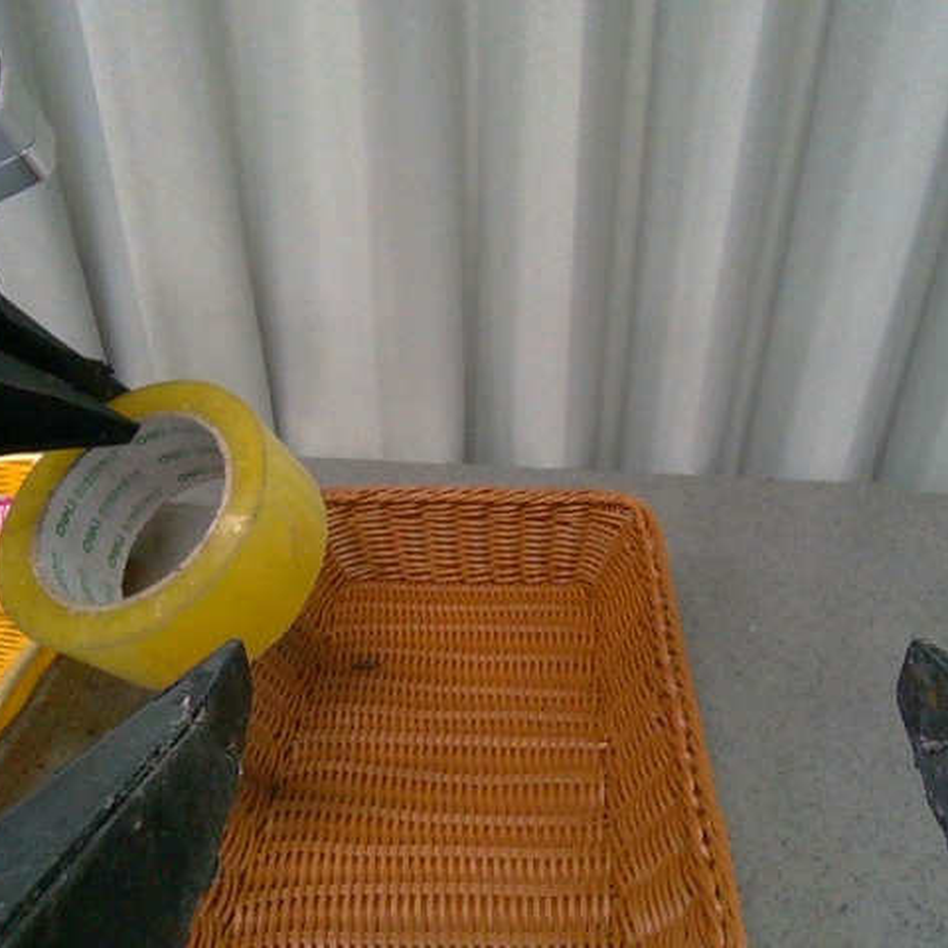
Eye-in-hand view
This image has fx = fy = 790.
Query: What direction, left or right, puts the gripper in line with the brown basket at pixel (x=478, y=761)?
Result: Left.
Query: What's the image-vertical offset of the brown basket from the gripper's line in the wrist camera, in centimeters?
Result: 26.3 centimetres down.
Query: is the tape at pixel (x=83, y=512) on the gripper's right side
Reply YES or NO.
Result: NO.
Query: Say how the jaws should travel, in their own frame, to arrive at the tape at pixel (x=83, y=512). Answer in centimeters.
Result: 17.4 centimetres left, 9.8 centimetres down, 19.0 centimetres forward.
